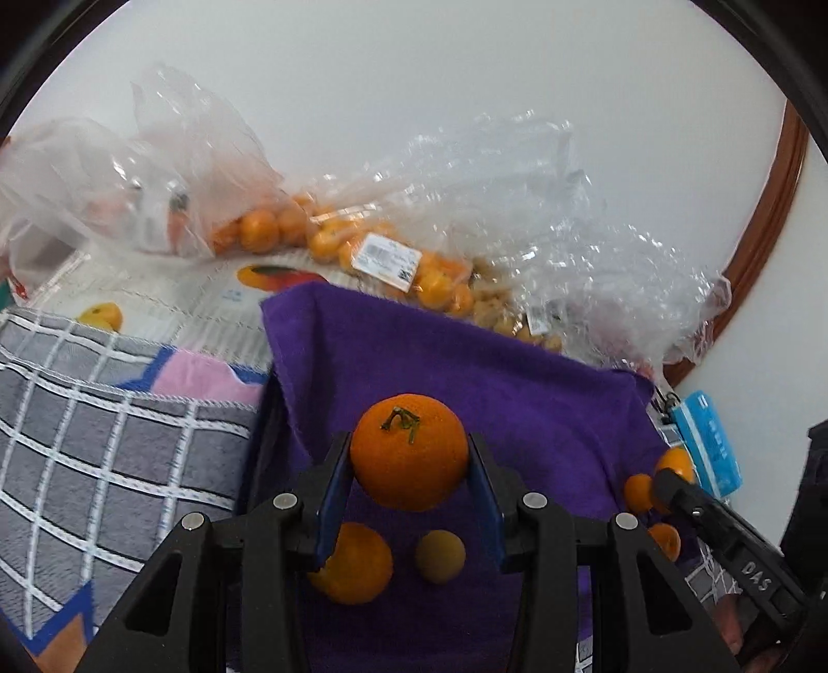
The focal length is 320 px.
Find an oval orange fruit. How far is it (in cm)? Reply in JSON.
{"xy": [409, 449], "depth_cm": 9.6}
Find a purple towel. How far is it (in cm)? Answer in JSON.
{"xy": [573, 426], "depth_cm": 24.3}
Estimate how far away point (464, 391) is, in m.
0.224
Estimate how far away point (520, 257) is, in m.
0.301
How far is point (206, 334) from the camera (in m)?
0.175
